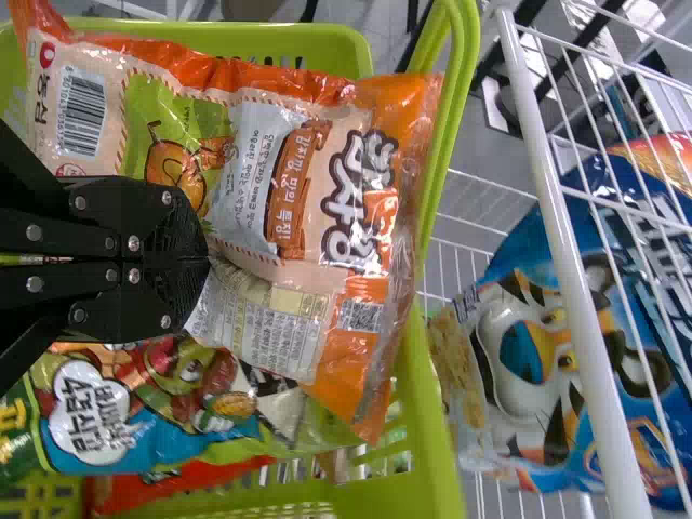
> is the point at (455, 357) more distant from the lens than the point at (555, 469)
Reply YES or NO.
YES
> The point at (513, 124) is how far from the camera (cm)?
199.1 centimeters
> Tell me the distance from the camera to the point at (167, 278). Measure in cm.
15.1 centimeters
